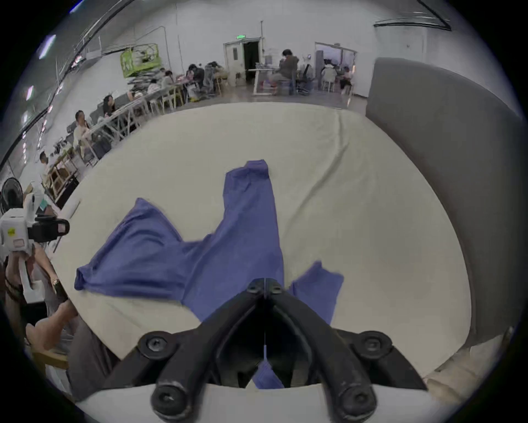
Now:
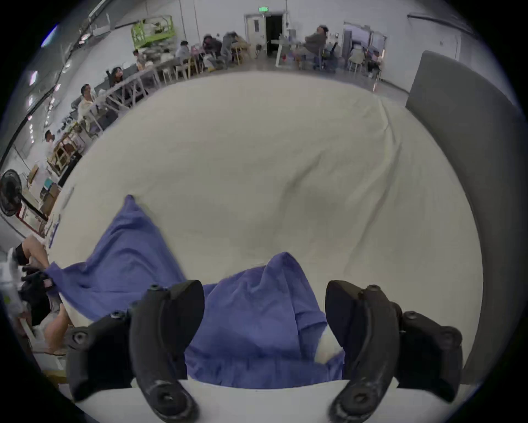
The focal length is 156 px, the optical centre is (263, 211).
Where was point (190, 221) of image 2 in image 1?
[188, 206]
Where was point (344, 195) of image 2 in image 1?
[290, 182]
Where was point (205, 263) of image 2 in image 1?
[198, 228]
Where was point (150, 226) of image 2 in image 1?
[159, 215]
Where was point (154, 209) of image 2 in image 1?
[162, 204]
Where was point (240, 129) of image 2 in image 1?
[220, 150]
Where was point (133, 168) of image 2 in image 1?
[140, 181]
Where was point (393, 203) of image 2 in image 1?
[332, 183]
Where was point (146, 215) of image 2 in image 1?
[156, 208]
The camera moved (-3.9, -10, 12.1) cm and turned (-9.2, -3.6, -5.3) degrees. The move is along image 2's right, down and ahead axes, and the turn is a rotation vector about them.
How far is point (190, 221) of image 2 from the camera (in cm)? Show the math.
In image 1: (188, 206)
Lens distortion: too large to triangulate
Depth by eye: about 23.6 cm
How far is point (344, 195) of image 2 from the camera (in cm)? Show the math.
In image 1: (290, 182)
Lens distortion: too large to triangulate
Depth by eye: about 24.9 cm
